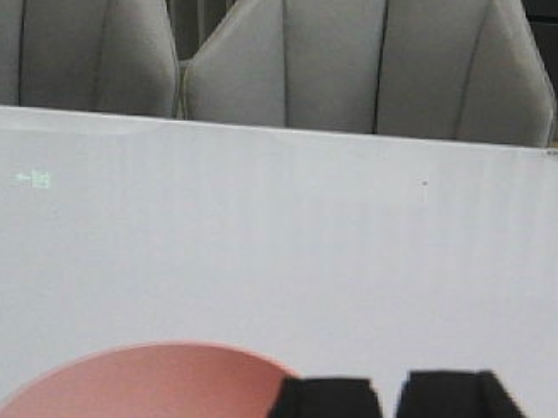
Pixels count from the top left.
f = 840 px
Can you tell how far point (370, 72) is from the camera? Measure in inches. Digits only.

45.4

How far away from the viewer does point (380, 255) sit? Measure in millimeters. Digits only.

611

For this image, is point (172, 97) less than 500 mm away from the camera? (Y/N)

N.

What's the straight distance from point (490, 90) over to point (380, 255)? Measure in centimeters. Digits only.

51.5

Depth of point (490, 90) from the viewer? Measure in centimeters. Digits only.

105.0

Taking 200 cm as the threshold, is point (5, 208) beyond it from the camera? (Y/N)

N.

